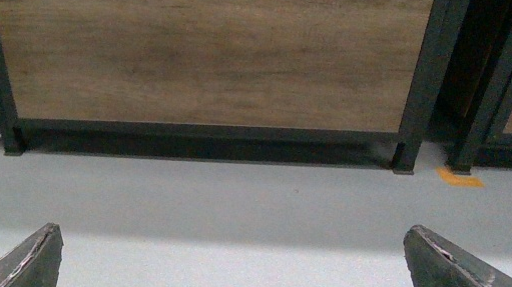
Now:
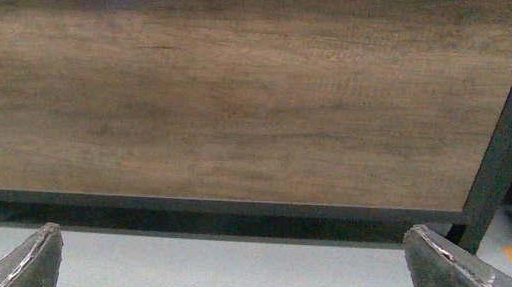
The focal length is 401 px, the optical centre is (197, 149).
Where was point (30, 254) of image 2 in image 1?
on the gripper
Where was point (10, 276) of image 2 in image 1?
on the gripper
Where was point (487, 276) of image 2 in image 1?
on the gripper
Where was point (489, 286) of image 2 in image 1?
on the gripper
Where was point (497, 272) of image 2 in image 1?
on the gripper
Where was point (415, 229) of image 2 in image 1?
on the gripper
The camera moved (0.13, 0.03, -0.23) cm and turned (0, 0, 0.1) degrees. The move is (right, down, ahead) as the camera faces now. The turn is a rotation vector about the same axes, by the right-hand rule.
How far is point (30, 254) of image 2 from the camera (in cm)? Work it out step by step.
Same point in image 1: it moves with the camera, so can't triangulate
Estimated depth ~ 8.4 cm
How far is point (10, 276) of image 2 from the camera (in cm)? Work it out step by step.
Same point in image 1: it moves with the camera, so can't triangulate
Estimated depth ~ 7.7 cm
